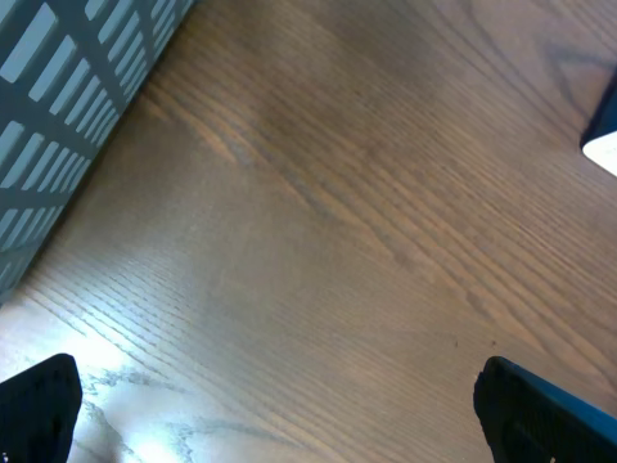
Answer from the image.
<question>Tell me: the spot at pixel [13, 143] or the spot at pixel [205, 407], which is nearer the camera?</question>
<answer>spot at pixel [13, 143]</answer>
<question>Check: the spot at pixel [256, 252] nearer than 21cm to camera? Answer yes or no.</question>
<answer>No</answer>
<question>Where along the depth axis is the spot at pixel [377, 263], counting from the camera (cm)? Leave out the unit.</question>
<answer>37.6</answer>
<question>What depth would a depth sensor at the camera report for the spot at pixel [324, 170] (cm)? Leave out the unit.</question>
<answer>36.4</answer>
